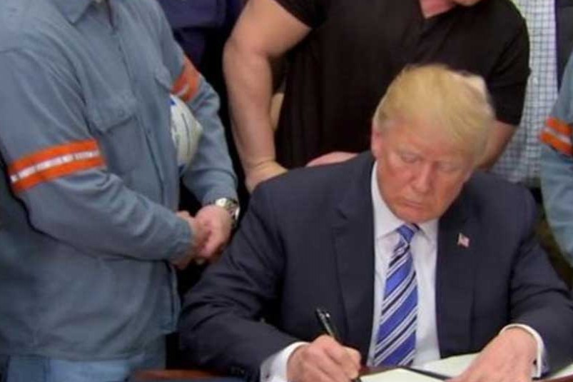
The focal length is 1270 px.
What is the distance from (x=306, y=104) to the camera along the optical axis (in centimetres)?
316

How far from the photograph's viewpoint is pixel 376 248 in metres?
2.51

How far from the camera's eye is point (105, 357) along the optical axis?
2.48 metres

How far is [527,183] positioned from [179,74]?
106 cm

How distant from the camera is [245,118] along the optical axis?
3154mm

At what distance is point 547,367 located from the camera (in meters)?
2.35

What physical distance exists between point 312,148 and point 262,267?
2.44 feet

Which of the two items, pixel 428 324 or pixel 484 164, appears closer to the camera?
pixel 428 324

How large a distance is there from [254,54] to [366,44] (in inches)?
11.7

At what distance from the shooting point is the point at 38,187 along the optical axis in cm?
233

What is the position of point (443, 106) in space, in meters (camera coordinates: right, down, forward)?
(0.30, -0.16, 2.38)

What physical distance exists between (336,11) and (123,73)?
74 cm

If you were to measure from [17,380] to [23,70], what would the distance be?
2.00 feet

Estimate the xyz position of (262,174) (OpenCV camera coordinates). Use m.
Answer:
(-0.06, -0.04, 3.13)

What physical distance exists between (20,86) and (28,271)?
0.37 m

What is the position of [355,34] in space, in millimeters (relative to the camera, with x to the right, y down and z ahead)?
(165, -372, 3020)

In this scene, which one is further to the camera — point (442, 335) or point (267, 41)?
point (267, 41)

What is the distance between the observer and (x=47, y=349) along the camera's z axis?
7.98ft

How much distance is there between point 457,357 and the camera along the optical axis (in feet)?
7.95

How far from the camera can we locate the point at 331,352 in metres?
2.18

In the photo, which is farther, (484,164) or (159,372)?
(484,164)
